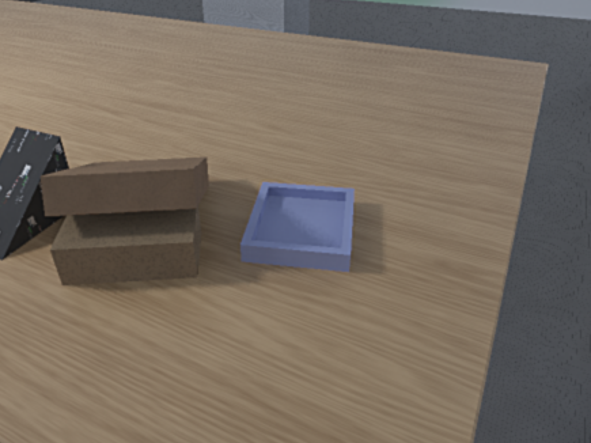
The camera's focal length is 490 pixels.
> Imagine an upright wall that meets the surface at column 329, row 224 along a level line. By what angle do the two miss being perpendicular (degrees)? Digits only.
0
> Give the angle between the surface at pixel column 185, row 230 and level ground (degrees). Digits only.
0
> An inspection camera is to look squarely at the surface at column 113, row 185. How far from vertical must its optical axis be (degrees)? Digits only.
66
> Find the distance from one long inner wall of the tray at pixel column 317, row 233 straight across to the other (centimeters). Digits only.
7.9
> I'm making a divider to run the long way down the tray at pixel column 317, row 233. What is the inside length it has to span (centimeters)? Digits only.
9.1
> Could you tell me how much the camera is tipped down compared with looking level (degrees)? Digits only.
36
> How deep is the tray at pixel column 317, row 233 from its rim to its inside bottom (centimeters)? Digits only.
1.1
